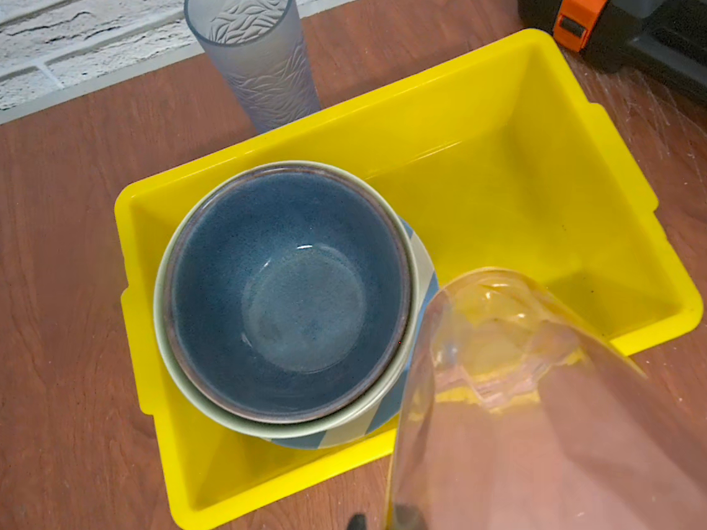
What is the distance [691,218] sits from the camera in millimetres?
373

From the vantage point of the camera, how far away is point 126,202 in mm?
343

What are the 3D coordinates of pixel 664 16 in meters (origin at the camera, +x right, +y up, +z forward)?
(0.287, 0.213, 0.376)

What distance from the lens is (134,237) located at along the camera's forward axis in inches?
13.13

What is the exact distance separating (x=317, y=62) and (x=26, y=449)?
0.461m

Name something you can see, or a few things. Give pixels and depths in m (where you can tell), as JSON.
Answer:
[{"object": "pale green bowl", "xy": [168, 351], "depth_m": 0.246}, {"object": "blue bowl", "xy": [289, 292], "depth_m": 0.291}, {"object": "frosted tumbler", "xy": [249, 35]}]

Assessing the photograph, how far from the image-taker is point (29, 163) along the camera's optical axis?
502mm

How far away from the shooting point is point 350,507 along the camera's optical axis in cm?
33.9

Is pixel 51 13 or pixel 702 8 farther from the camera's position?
pixel 51 13

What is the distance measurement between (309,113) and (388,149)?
0.085m

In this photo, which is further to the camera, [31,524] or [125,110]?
[125,110]

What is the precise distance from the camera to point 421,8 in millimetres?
493

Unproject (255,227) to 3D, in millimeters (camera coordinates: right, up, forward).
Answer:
(-63, 22, 280)

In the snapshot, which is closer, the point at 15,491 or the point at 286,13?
the point at 286,13

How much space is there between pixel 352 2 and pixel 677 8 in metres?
0.330

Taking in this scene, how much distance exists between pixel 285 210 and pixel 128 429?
0.852ft

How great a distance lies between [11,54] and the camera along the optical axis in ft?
1.642

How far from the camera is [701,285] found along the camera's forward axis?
35.4cm
